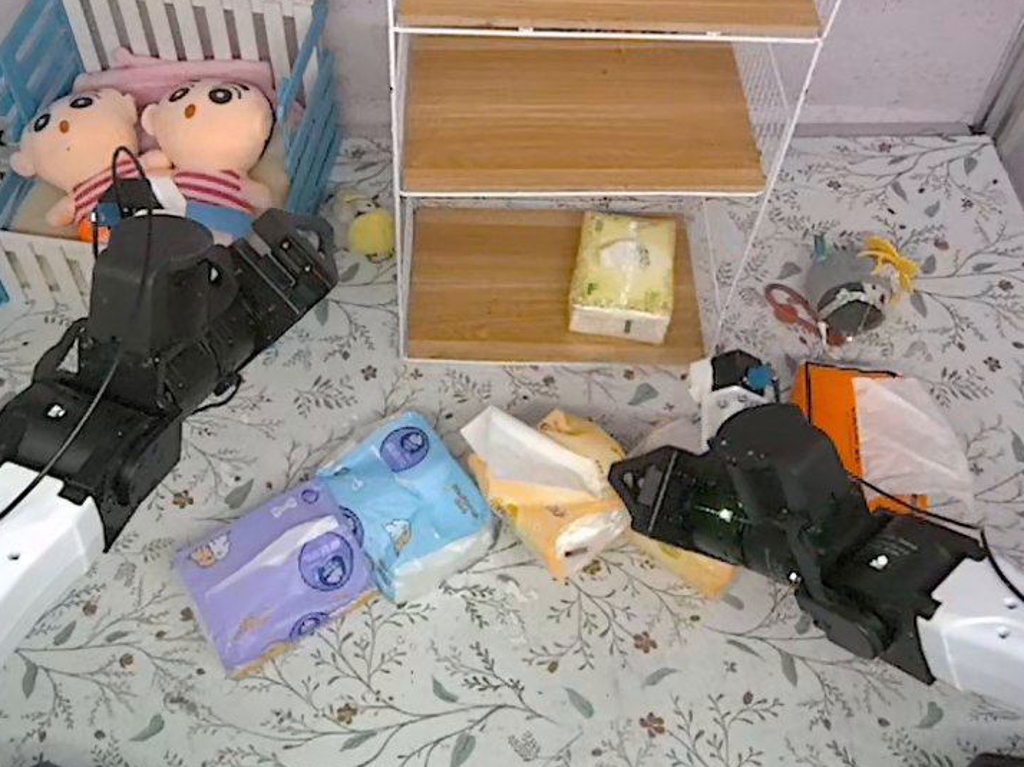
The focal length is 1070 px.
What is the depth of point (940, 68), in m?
1.238
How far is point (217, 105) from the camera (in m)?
1.021
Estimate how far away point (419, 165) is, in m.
0.878
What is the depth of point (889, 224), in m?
1.158
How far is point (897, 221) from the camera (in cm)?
116.0
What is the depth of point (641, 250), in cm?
104.1
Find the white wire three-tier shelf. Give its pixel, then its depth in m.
(607, 6), 0.740 m
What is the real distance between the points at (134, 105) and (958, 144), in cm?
92.6
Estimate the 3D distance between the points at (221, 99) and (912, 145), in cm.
78.5
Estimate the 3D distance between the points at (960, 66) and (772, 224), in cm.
29.5
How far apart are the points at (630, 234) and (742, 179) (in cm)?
21.7
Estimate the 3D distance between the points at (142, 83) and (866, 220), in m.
0.800
